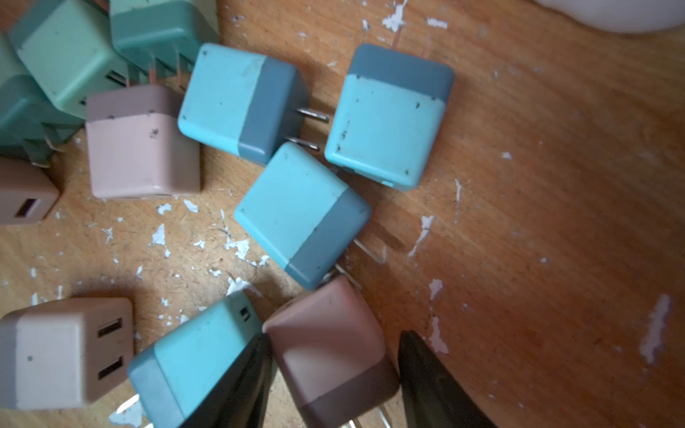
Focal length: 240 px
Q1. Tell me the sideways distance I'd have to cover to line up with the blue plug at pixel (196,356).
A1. 59 millimetres left

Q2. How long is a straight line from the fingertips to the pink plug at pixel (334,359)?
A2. 13 millimetres

